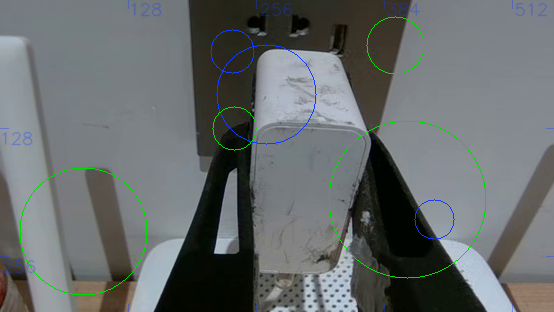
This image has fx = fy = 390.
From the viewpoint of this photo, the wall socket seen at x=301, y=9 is 6 inches away.
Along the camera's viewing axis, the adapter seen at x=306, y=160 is 4 inches out.
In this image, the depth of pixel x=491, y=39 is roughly 7 inches.
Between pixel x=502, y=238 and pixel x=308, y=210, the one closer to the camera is pixel x=308, y=210.
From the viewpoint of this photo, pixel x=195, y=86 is 7 inches away.
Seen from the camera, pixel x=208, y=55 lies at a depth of 7 inches.
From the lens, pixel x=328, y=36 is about 7 inches away.
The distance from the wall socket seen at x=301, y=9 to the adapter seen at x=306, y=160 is 3 inches.
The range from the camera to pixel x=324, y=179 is 4 inches.
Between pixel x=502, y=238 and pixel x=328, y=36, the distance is 7 inches.
